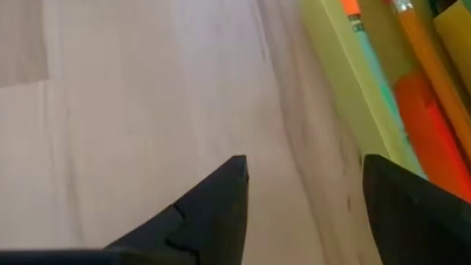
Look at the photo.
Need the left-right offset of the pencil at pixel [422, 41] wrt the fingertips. Right: 4.1 centimetres.
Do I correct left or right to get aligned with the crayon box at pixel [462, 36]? Right.
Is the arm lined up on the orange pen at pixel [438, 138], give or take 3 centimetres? No.
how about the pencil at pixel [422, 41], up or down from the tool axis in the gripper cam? Up.
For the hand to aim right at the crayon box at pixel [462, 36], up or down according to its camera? Up.
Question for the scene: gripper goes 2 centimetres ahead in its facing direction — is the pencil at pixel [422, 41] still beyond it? Yes.
